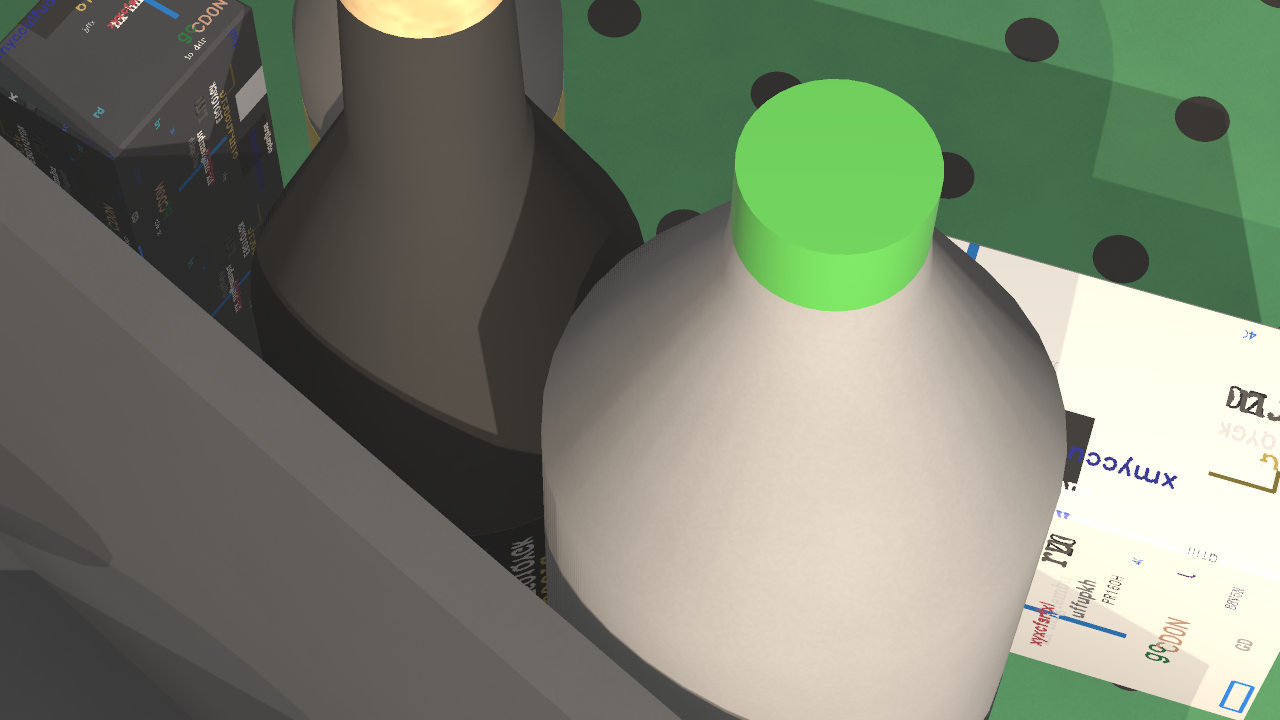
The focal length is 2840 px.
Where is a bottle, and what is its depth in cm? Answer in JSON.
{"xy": [804, 438], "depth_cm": 43.0}
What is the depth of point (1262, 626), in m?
0.653
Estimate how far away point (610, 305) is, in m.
0.466
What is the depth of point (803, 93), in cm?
41.3
